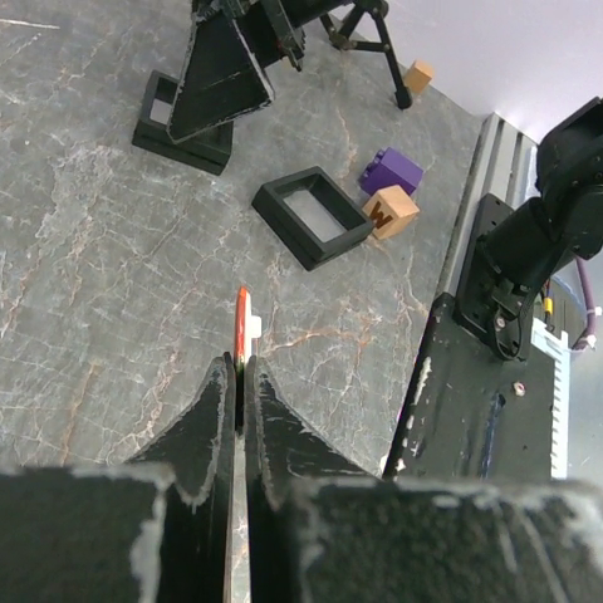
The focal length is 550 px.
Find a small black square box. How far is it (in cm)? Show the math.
Position in the image: (313, 250)
Edge pixels: (282, 178), (345, 252)
Size in pixels = √((345 − 282)² + (252 − 178)²) = 97 px
Actual size ≈ 7.3 cm
Distance = focal length × actual size / size in pixels = 550 × 7.3 / 97 = 41.4 cm
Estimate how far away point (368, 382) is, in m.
0.357
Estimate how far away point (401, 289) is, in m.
0.424
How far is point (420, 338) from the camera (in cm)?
40.2
